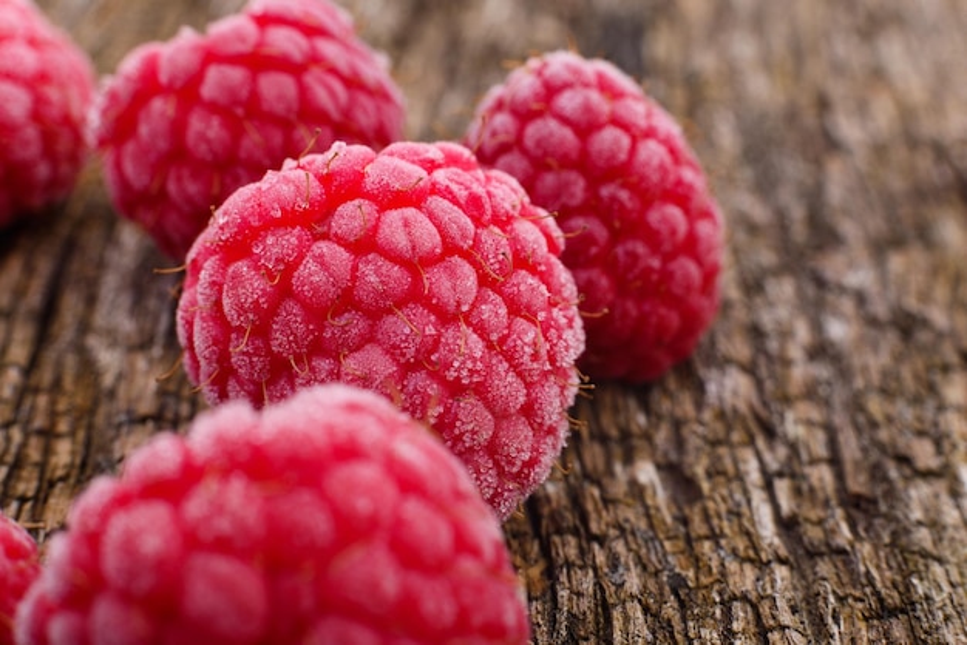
### In this picture, how far from the camera is pixel column 407, row 480, in m? Answer in a sentence.
Relative to the camera, pixel column 407, row 480 sits at a depth of 0.072 m.

### Please give distance of the frosted raspberry at column 394, row 300 from pixel column 734, row 460. Report lengths in m. Answer in a sentence.
As the crow flies, the frosted raspberry at column 394, row 300 to pixel column 734, row 460 is 0.028 m.

### Range to the frosted raspberry at column 394, row 300, in m? Answer in a sentence.
Looking through the camera, the frosted raspberry at column 394, row 300 is about 0.084 m away.

### How much distance lies between pixel column 566, row 93 and pixel column 407, row 480, point to point, in m? Answer in a sentence.
A straight line from pixel column 566, row 93 to pixel column 407, row 480 would be 0.035 m long.

### If I'm looking through this camera, how far away is pixel column 566, row 93, in m? Answer in a sentence.
Pixel column 566, row 93 has a depth from the camera of 0.099 m.

### what is distance of pixel column 734, row 460 to the camera
Report lengths in m. Answer in a sentence.
Pixel column 734, row 460 sits 0.102 m from the camera.

